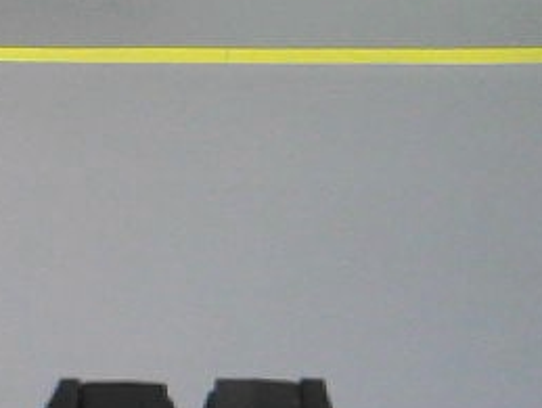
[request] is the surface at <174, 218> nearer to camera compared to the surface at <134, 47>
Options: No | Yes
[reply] Yes
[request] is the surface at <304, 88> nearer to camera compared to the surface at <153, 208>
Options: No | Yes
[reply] No
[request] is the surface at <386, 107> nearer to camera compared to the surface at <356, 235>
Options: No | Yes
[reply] No
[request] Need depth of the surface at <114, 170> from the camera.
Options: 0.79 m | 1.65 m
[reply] 1.65 m
